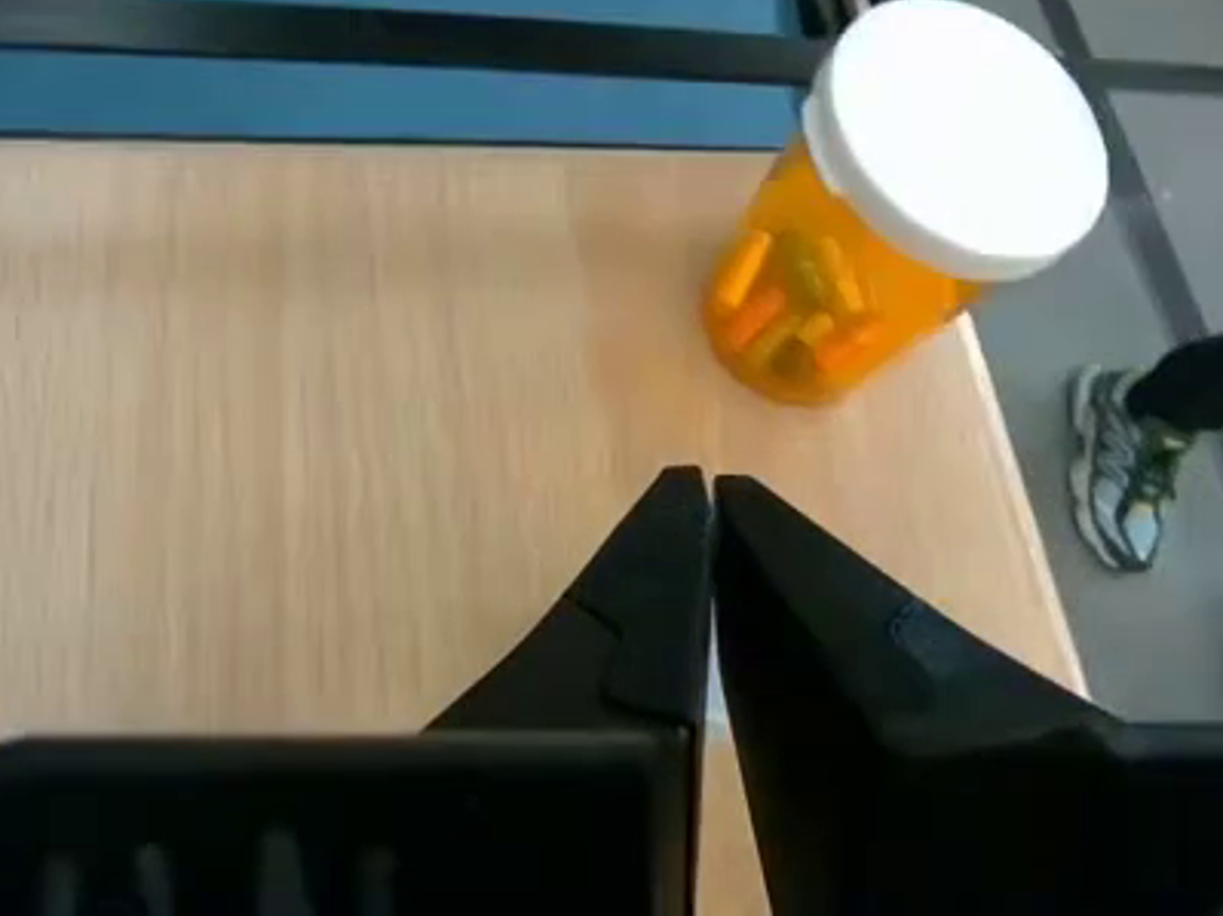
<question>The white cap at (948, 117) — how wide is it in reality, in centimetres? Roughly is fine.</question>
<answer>Looks like 4 centimetres.</answer>
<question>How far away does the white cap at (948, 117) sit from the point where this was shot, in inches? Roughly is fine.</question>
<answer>Looks like 6 inches.</answer>
